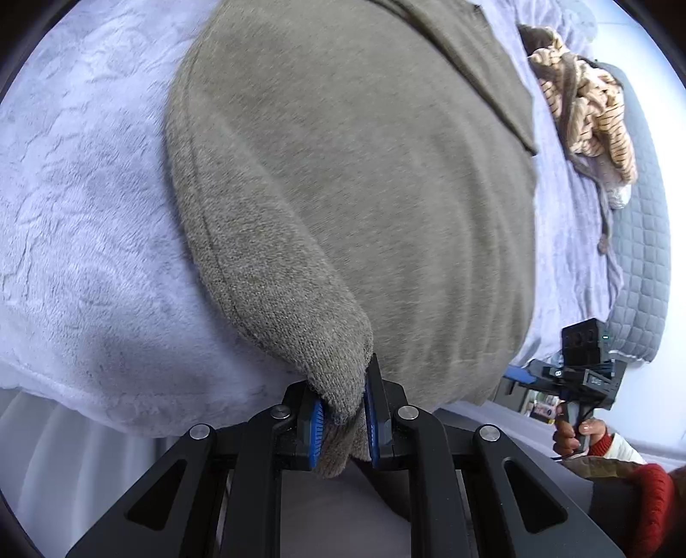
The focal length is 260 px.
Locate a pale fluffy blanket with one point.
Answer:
(86, 214)

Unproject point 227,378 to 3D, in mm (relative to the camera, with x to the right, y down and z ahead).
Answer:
(-55, 41, 112)

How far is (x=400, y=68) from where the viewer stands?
147mm

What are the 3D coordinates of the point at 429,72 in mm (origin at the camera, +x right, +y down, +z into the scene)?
(76, -195, 165)

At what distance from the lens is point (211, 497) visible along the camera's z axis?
46 mm

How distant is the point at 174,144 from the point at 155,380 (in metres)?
0.104

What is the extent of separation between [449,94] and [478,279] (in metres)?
0.174

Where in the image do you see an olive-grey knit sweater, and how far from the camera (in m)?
(365, 171), 0.139 m

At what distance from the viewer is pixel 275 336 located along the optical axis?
0.305ft

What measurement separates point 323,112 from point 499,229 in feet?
0.621

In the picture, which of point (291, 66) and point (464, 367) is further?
point (464, 367)

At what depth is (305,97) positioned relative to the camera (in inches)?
4.45

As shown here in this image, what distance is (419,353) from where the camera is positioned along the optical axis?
163 mm

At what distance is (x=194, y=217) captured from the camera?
0.293ft

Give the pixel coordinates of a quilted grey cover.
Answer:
(643, 240)

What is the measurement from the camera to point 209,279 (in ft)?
0.306

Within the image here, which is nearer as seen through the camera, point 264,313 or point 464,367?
point 264,313

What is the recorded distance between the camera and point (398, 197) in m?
0.151

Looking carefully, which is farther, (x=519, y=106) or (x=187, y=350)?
(x=519, y=106)

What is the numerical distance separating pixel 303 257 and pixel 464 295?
0.137 meters
